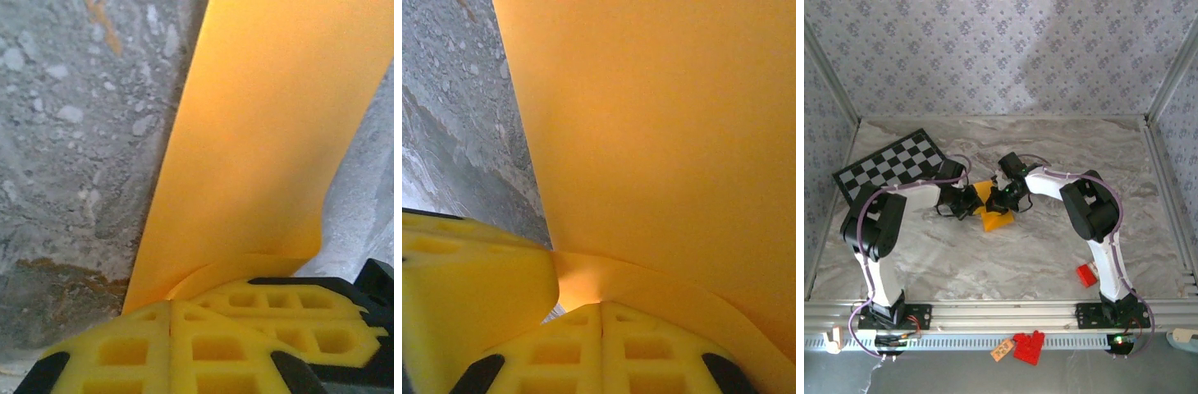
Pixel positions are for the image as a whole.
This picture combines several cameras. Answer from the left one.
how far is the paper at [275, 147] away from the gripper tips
61 mm
